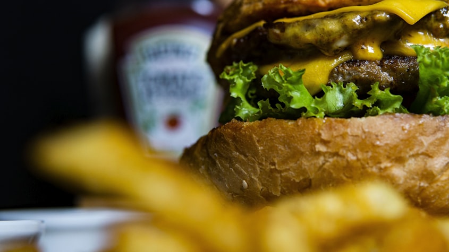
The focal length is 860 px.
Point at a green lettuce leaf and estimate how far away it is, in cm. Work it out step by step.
Position in the image: (298, 96)
Edge pixels: (229, 92), (405, 109)
Apparent size = sqrt((405 - 229)^2 + (109 - 92)^2) = 177 px
Actual size: about 5.6 cm
Distance = focal length * actual size / apparent size = 860 * 5.6 / 177 = 27.2 cm
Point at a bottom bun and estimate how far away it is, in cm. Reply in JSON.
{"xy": [358, 156], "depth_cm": 26.4}
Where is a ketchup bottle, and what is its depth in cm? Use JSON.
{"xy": [166, 71], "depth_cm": 59.3}
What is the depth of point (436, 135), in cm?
26.4
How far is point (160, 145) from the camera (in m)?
0.60
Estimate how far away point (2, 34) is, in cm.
50.8
